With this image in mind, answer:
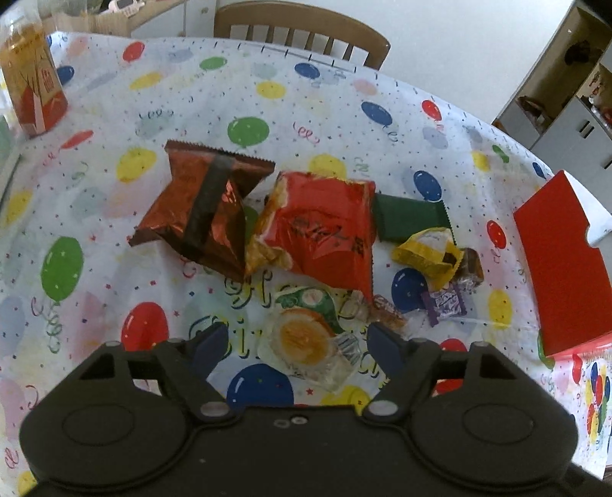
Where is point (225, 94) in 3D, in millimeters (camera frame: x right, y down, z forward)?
(-89, -195, 286)

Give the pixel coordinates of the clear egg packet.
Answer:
[306,344]

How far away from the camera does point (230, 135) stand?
0.832 ft

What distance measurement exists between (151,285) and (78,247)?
74 mm

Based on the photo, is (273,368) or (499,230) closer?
(273,368)

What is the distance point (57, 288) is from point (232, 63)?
1.161 feet

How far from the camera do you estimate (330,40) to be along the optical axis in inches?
22.51

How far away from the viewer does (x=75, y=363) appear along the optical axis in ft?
0.448

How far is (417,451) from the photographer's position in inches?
1.80

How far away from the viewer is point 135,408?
0.178 ft

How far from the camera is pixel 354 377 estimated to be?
177 mm

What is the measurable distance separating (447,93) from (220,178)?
121.2 centimetres

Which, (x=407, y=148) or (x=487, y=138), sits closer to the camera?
(x=407, y=148)

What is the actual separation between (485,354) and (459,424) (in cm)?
3.9

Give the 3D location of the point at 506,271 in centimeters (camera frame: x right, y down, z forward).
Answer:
(22.6, 1.2, 25.4)

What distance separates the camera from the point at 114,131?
22.9 cm

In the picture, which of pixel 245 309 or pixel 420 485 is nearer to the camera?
pixel 420 485

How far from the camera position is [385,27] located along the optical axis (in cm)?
73.6
